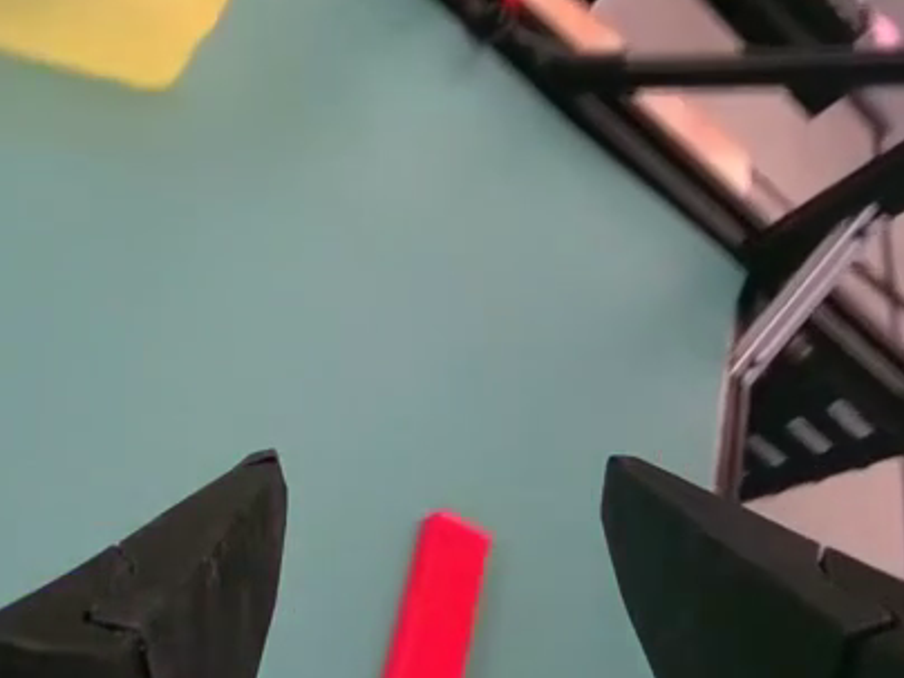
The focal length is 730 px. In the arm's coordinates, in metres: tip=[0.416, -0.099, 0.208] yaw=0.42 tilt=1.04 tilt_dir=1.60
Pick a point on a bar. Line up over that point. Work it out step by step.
Bar: at (430, 618)
Where the gripper would land: (103, 671)
Offset right in the image ≈ 0.123 m
Offset up in the image ≈ 0.030 m
Image right, in the arm's axes = (cos(yaw), sin(yaw)) = (cos(0.42), sin(0.42)) = (0.913, 0.408)
Image up, in the arm's axes = (-sin(yaw), cos(yaw)) = (-0.408, 0.913)
Move = offset right × image right + offset up × image up = 0.123 × (0.913, 0.408) + 0.030 × (-0.408, 0.913) = (0.100, 0.078) m
New position = tip + move = (0.416, -0.099) + (0.100, 0.078) = (0.516, -0.021) m
Distance to move = √(0.100² + 0.078²) = 0.127 m
Lined up to begin with (within 0.02 m)? 0.127 ≥ 0.02, so no
